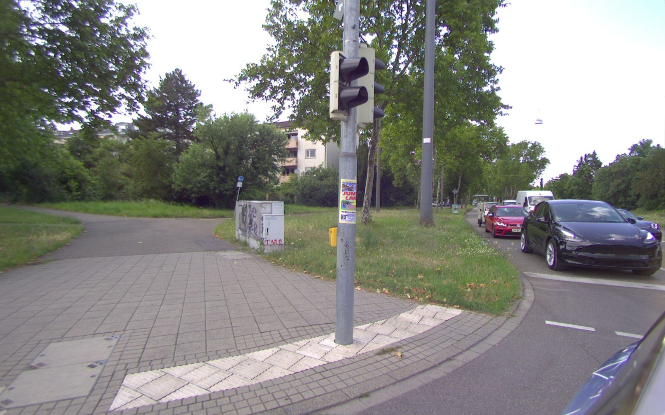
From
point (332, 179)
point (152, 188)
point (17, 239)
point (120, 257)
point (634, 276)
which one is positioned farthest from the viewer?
point (332, 179)

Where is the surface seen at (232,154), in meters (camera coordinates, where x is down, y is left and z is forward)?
(-4.44, 8.90, 31.99)

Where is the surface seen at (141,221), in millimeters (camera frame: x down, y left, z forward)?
(965, 10269, 18893)

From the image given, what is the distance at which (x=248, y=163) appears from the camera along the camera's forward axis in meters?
29.7

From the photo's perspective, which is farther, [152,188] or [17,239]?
[152,188]

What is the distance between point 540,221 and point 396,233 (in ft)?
18.0

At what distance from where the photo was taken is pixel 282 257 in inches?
326

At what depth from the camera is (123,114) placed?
44.3 ft

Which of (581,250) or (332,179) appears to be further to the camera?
(332,179)

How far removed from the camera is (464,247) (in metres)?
9.59

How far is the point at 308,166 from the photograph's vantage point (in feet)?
177

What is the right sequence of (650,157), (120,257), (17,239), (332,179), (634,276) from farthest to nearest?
(650,157) → (332,179) → (17,239) → (120,257) → (634,276)

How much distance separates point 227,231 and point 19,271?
728 centimetres

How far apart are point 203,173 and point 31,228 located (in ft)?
46.7

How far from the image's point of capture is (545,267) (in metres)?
8.02

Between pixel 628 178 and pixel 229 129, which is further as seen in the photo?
pixel 628 178

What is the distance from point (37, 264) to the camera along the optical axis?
822cm

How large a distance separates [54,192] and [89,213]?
1499 centimetres

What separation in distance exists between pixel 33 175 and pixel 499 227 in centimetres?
4158

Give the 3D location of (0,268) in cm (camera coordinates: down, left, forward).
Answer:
(136, 706, 742)

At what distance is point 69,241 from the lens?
455 inches

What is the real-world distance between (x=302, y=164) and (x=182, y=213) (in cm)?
3219

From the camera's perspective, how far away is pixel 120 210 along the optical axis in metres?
23.2
